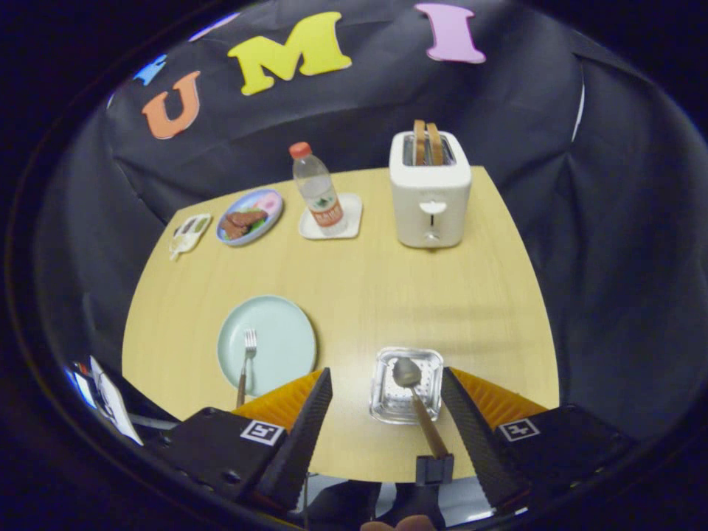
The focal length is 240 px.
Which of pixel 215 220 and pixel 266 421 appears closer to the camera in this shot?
pixel 266 421

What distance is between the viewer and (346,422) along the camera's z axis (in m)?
0.283

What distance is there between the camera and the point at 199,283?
1.668ft

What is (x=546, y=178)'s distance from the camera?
1.799 ft

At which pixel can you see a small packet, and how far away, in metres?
(188, 235), 0.616 metres

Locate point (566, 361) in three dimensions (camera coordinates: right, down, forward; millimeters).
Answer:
(624, 337, 437)

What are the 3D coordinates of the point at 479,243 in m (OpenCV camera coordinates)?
(0.241, -0.050, 0.415)

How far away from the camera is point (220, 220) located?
23.24 inches

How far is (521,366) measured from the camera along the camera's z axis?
26.8 centimetres

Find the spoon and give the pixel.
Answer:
(417, 402)

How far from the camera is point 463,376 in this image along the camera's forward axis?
0.114m

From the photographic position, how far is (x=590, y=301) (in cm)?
42.9

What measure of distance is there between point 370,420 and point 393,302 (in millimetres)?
226

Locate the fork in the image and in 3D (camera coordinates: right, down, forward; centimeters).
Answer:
(249, 354), at (-19.5, 18.0, 37.2)

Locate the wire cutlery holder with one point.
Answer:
[389, 413]

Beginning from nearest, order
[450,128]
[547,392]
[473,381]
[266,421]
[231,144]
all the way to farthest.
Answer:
[266,421]
[473,381]
[547,392]
[450,128]
[231,144]

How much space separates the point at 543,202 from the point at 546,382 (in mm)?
719

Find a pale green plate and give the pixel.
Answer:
(278, 335)

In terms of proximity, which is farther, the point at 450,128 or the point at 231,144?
the point at 231,144

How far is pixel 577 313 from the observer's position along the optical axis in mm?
476

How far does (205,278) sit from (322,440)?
486 mm

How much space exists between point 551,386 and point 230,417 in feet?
1.387

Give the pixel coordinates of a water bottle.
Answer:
[317, 190]
